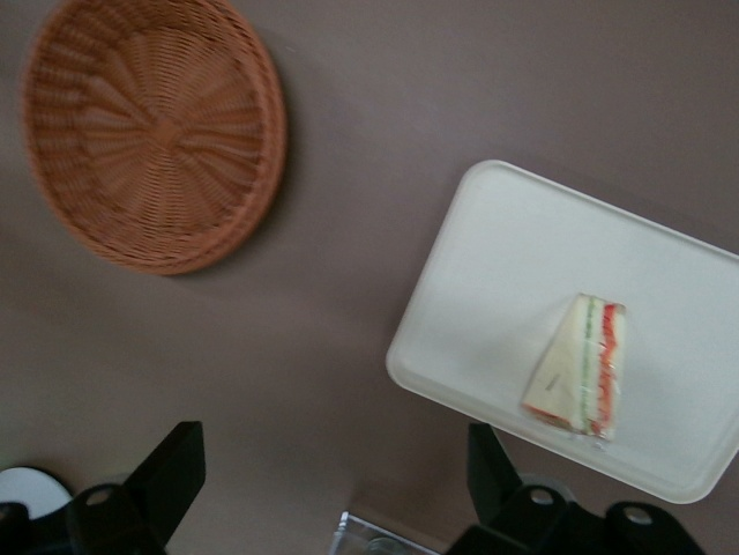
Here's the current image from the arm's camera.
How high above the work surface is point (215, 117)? Relative to the work surface, the height of point (215, 117) is 1.6 centimetres.
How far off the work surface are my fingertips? The fingertips are 33.7 centimetres off the work surface.
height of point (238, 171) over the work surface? Relative to the work surface, the height of point (238, 171) is 1.8 centimetres.
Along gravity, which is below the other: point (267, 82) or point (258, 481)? The one that's lower is point (258, 481).
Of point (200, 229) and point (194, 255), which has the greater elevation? Of point (200, 229) and point (194, 255), point (194, 255) is higher.
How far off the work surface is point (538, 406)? Relative to the work surface, the height of point (538, 406) is 1.6 centimetres.
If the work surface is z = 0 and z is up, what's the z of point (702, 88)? Relative to the work surface, the height of point (702, 88) is 0.0 centimetres.
